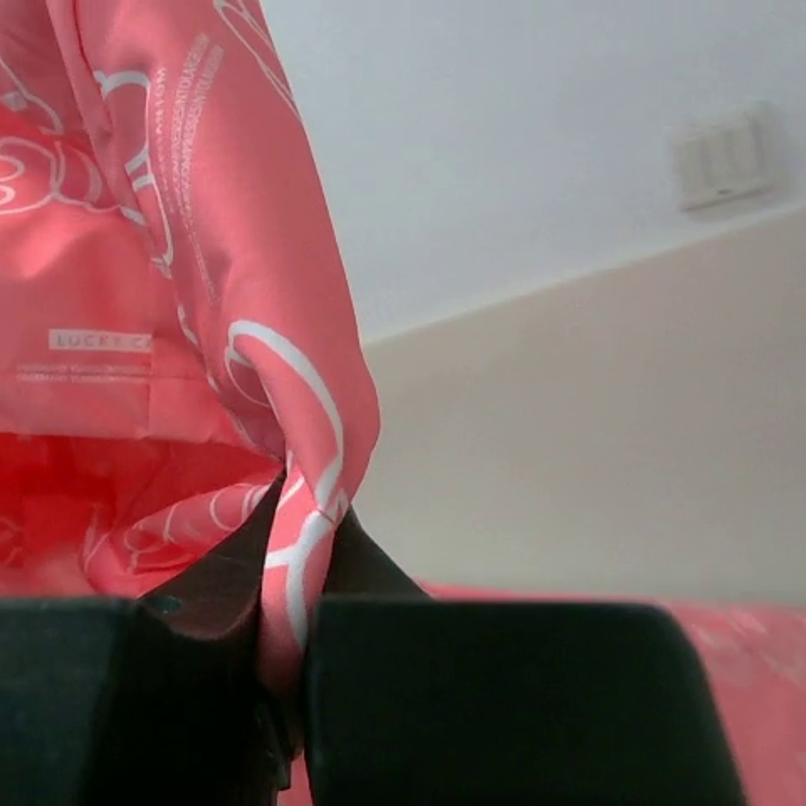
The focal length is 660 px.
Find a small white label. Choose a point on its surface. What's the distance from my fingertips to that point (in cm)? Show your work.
Where the fingertips would meet: at (311, 483), depth: about 14.9 cm
Small white label: at (62, 340), depth: about 17.2 cm
Forward = object depth - fingertip depth = 17.2 - 14.9 = 2.3 cm
Right of the fingertips: about -6.6 cm
Down from the fingertips: about -3.4 cm
Total distance = sqrt(forward^2 + right^2 + down^2) = sqrt(2.3^2 + (-6.6)^2 + (-3.4)^2) = 7.8 cm
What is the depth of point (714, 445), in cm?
75.7
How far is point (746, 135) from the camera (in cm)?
64.6
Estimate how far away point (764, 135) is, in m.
0.643
